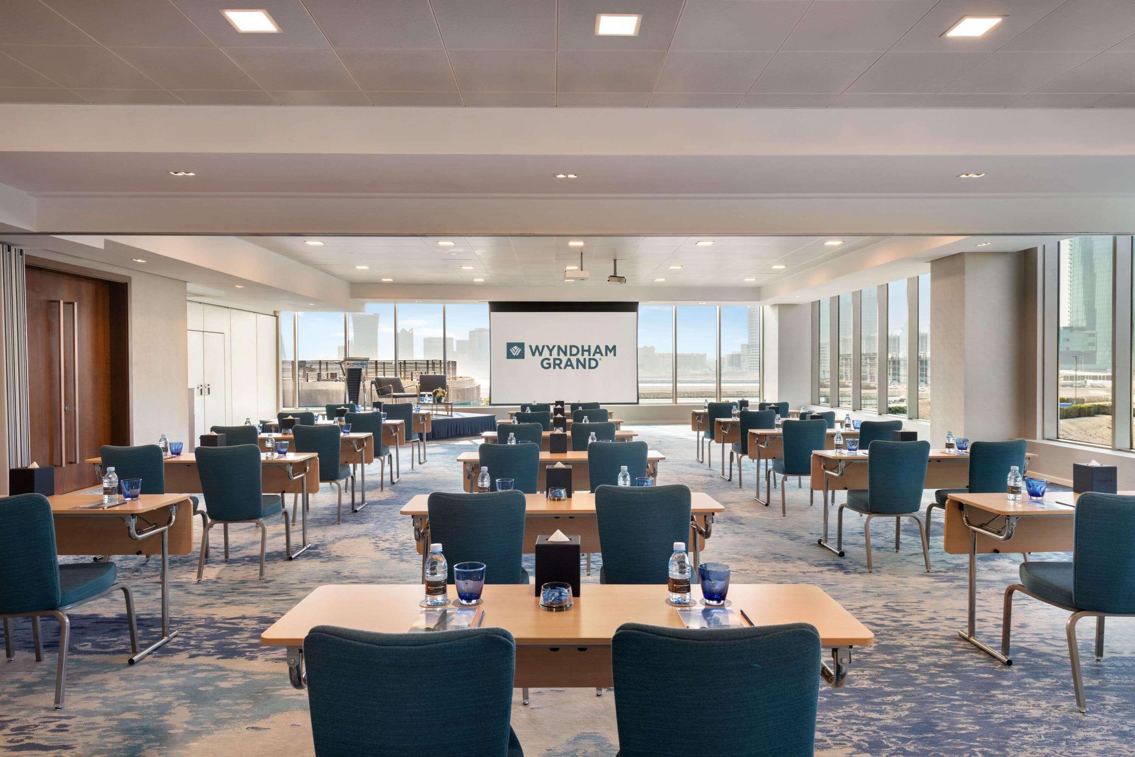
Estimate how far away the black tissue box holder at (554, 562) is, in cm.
237.1
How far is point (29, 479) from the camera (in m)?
3.881
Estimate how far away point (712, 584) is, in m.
2.270
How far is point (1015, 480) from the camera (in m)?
4.262
